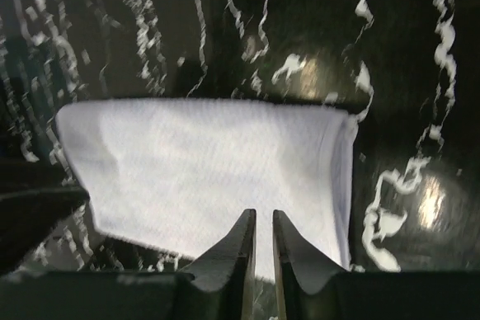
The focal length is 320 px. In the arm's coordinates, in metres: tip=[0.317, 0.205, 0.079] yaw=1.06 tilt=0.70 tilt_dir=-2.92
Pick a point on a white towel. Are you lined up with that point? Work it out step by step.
White towel: at (171, 170)
Spot straight below the gripper: (304, 183)
Offset right in the picture: about -0.107 m
Offset up in the picture: about -0.010 m (measured parallel to the ground, though from here the point appears above the landing spot)
Picture right, in the arm's axes = (cos(yaw), sin(yaw)) = (cos(1.06), sin(1.06)) = (0.489, 0.872)
Picture up, in the arm's axes = (-sin(yaw), cos(yaw)) = (-0.872, 0.489)
Move = offset right * picture right + offset up * picture up = -0.107 * (0.489, 0.872) + (-0.010) * (-0.872, 0.489) = (-0.044, -0.098) m
Goal = tip + move = (0.317, 0.205) + (-0.044, -0.098) = (0.273, 0.107) m
Distance to move = sqrt((-0.044)^2 + (-0.098)^2) = 0.107 m
Lined up (within 0.02 m)? 0.107 >= 0.02, so no
